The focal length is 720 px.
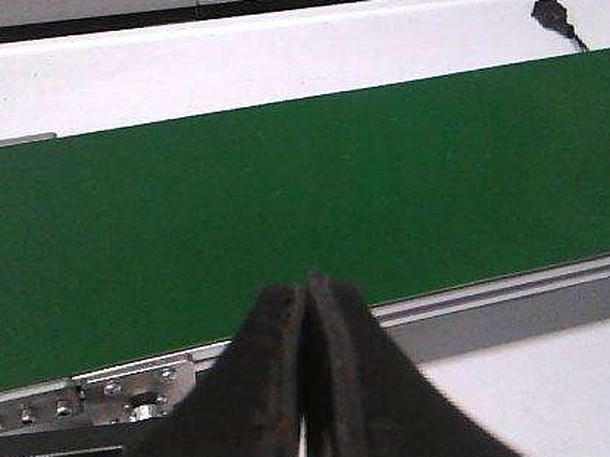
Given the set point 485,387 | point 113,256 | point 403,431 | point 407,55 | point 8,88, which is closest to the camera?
point 403,431

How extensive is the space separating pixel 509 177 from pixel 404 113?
0.07 metres

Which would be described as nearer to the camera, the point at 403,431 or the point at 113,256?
the point at 403,431

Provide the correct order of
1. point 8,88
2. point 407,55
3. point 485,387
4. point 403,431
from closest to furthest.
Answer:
point 403,431 → point 485,387 → point 8,88 → point 407,55

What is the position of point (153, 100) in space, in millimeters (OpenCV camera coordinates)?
(-111, -94, 523)

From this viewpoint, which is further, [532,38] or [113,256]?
[532,38]

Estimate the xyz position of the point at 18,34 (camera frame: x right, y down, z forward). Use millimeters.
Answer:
(-226, -153, 560)

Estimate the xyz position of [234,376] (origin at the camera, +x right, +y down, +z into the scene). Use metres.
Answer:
(-0.008, 0.017, 0.086)

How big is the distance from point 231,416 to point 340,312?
0.03 metres

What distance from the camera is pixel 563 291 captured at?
0.38 m

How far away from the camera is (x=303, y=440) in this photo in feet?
0.33

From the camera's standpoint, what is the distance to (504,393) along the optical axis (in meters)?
0.40

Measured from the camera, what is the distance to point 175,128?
413 millimetres

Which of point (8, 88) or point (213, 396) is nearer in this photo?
point (213, 396)

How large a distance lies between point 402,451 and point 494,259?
0.31 metres

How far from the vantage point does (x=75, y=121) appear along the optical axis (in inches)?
19.98

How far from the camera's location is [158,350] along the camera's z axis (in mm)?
328

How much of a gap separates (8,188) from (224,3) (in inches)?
10.80

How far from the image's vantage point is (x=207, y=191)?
38.5 cm

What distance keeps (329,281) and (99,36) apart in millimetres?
505

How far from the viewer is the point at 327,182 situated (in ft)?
1.28

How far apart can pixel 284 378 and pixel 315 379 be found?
0.067 feet

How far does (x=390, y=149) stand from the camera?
408 millimetres
